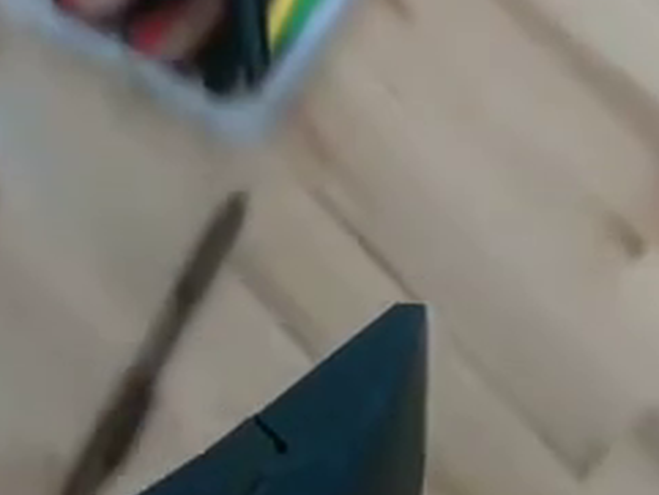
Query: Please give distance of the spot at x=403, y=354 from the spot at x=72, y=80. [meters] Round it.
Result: Somewhere around 0.33 meters.
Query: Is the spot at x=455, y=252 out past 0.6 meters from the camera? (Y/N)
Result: N
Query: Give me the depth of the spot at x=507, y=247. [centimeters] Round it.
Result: Around 36 centimeters.
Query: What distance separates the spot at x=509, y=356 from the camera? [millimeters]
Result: It's 346 millimeters away.
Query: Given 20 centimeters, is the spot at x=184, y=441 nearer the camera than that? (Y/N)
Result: N
